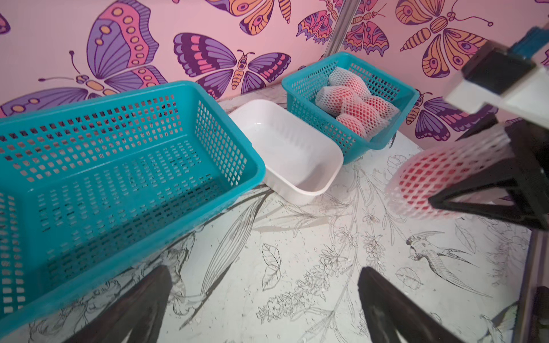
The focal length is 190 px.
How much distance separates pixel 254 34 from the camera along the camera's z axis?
490mm

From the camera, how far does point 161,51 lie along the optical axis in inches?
15.42

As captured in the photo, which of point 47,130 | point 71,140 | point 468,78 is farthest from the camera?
point 71,140

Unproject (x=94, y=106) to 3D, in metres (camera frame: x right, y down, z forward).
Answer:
(-0.271, -0.092, 0.305)

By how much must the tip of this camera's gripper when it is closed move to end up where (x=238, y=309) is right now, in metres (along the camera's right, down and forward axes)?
(-0.038, 0.136, 0.175)

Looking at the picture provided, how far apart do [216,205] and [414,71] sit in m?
0.68

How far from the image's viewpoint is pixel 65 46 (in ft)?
1.02

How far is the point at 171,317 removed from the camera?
25.3 cm

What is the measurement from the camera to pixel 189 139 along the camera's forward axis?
0.43 metres

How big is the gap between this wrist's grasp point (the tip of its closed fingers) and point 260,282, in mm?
230

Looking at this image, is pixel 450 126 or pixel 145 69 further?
pixel 450 126

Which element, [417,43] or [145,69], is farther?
[417,43]

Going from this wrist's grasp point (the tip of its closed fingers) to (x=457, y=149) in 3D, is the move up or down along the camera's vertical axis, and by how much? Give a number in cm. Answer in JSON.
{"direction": "up", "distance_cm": 7.0}

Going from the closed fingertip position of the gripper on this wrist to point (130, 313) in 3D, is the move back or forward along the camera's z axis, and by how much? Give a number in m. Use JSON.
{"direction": "back", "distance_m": 0.027}

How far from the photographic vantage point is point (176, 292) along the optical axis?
0.27 m

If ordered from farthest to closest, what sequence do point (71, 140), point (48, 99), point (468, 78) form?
point (48, 99), point (71, 140), point (468, 78)

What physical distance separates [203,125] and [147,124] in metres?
0.10

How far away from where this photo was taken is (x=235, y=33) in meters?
0.46

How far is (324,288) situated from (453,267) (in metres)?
0.27

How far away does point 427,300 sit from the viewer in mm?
322

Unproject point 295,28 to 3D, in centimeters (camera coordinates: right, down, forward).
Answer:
(8.8, -37.6, 55.2)

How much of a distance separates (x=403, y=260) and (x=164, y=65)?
0.60 metres

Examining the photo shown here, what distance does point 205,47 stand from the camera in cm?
43.7

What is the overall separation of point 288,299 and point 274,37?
57.5cm

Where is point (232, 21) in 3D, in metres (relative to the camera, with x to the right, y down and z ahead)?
(-0.074, -0.313, 0.436)

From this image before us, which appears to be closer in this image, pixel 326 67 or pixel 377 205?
pixel 377 205

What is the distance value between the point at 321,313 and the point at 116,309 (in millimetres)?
300
